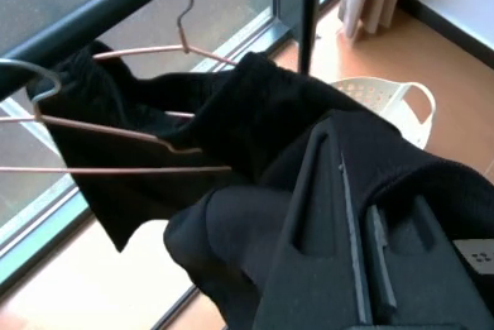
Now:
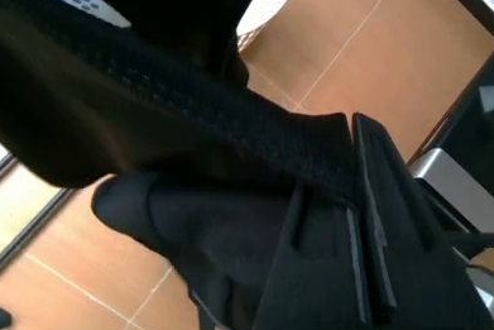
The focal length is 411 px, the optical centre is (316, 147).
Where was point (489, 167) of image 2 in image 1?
out of view
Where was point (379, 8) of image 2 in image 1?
out of view
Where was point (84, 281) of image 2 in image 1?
out of view
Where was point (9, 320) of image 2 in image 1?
out of view
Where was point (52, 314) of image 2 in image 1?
out of view
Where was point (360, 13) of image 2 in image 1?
[490, 155]
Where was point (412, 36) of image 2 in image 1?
out of view
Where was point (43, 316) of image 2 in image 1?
out of view
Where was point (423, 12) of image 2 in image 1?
out of view
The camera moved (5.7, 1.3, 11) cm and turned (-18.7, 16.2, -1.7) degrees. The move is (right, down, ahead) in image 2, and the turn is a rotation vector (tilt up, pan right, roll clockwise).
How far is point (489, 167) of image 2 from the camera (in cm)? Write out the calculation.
Same point in image 1: out of view, so can't triangulate
Depth by eye ~ 54.6 cm
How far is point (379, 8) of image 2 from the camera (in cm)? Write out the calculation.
Same point in image 1: out of view, so can't triangulate
Depth by eye ~ 151.1 cm
